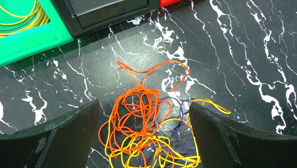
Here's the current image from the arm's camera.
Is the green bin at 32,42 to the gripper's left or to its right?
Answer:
Going by the photo, left.
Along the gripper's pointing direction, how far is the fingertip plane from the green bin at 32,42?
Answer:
Approximately 0.068 m.
